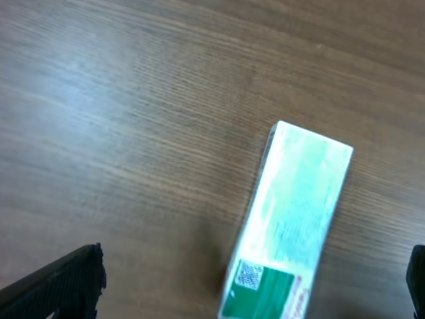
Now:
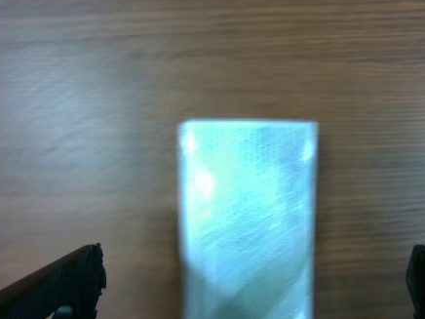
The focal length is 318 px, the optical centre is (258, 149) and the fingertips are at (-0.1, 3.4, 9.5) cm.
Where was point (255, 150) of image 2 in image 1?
[316, 153]
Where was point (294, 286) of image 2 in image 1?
[311, 254]
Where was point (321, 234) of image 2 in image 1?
[332, 225]
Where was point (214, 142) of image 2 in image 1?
[294, 140]
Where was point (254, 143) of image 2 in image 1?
[317, 149]
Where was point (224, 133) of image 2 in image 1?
[301, 135]
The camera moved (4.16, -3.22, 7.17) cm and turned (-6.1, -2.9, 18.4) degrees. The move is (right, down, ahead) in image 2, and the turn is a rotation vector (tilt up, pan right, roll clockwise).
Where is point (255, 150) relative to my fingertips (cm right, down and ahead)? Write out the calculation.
In image 1: (316, 153)
Lens distortion: small
Without the rotation = (316, 153) rotated by (6.1, 2.9, -18.4) degrees = (326, 98)
Parallax in x = 326 - 255 = 71 px
Pixels from centre = 326 - 258 = 68 px
Depth = (focal length × move right - pixels from centre × move ahead) / parallax = (318 × 4.16 - 68 × 7.17) / 71 = (1322.88 - 487.56) / 71 = 835.32 / 71 = 11.8 cm
Right of the camera = (x - centre x) × depth / focal length = (255 - 258) × 11.8 / 318 = -0.1 cm
Down from the camera = (y - centre y) × depth / focal length = (150 - 149) × 11.8 / 318 = 0.0 cm
Offset = (right, down, depth) - fingertips = (-0.1, 0.0, 11.8) - (-0.1, 3.4, 9.5) = (0.0, -3.4, 2.3) cm
Would closing now pinch that exact spot? no
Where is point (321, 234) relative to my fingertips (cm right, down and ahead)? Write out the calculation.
In image 1: (332, 225)
Lens distortion: small
Without the rotation = (332, 225) rotated by (6.1, 2.9, -18.4) degrees = (363, 162)
Parallax in y = 162 - 234 = -72 px
Pixels from centre = 162 - 149 = 13 px
Depth = (focal length × move down - pixels from centre × move ahead) / parallax = (318 × (-3.22) - 13 × 7.17) / (-72) = (-1023.96 - 93.21) / (-72) = -1117.17 / (-72) = 15.5 cm
Right of the camera = (x - centre x) × depth / focal length = (321 - 258) × 15.5 / 318 = 3.1 cm
Down from the camera = (y - centre y) × depth / focal length = (234 - 149) × 15.5 / 318 = 4.1 cm
Offset = (right, down, depth) - fingertips = (3.1, 4.1, 15.5) - (-0.1, 3.4, 9.5) = (3.2, 0.7, 6.0) cm
Would closing now pinch that exact spot? no
